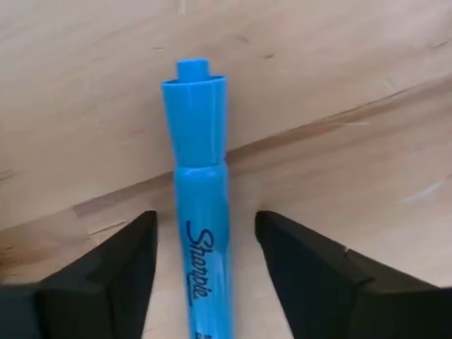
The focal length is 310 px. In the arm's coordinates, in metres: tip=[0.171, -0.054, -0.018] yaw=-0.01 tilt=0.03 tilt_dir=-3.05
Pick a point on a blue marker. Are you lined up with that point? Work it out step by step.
Blue marker: at (200, 223)
Where the gripper would land: (213, 226)
Offset right in the picture ~ -0.005 m
Offset up in the picture ~ 0.011 m
Picture right, in the arm's axes = (cos(yaw), sin(yaw)) = (cos(-0.01), sin(-0.01)) = (1.000, -0.010)
Picture up, in the arm's axes = (-sin(yaw), cos(yaw)) = (0.010, 1.000)
Move = offset right * picture right + offset up * picture up = -0.005 * (1.000, -0.010) + 0.011 * (0.010, 1.000) = (-0.005, 0.011) m
Goal = tip + move = (0.171, -0.054) + (-0.005, 0.011) = (0.166, -0.043) m
Distance to move = sqrt((-0.005)**2 + 0.011**2) = 0.012 m
Lined up (within 0.02 m)? 0.012 < 0.02, so yes
